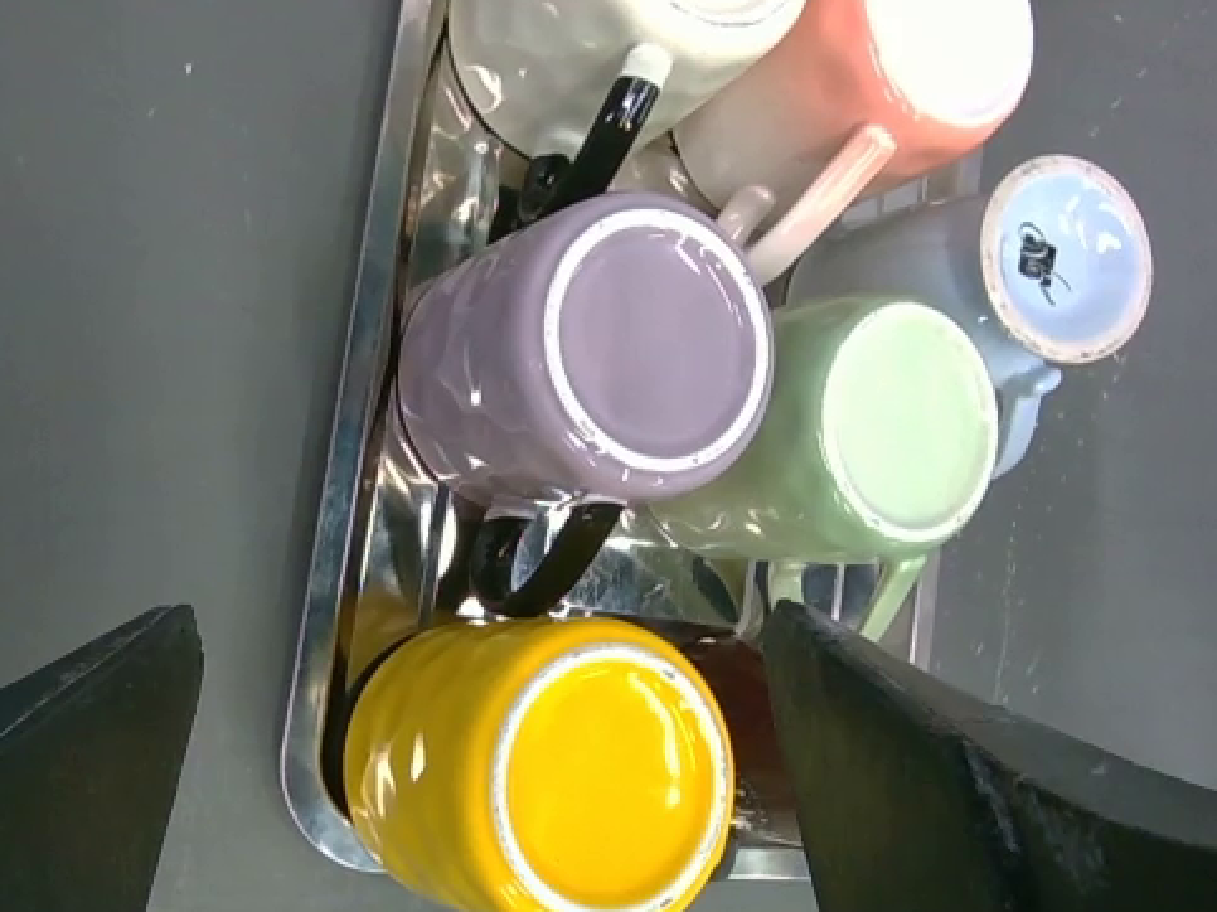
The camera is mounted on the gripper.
Q1. In image pixel coordinates, with x growing rightward, does the lilac mug at (585, 369) have a larger x value than the green mug at (870, 462)?
A1. No

Q2. Turn the image a quarter turn anticlockwise: which of the lilac mug at (585, 369) or the yellow mug at (540, 767) is then nearer the left-hand edge?
A2. The lilac mug

Q3. If the green mug at (870, 462) were nudged slightly to the left in the image, would the gap between it and the yellow mug at (540, 767) in the photo shrink?
A3. Yes

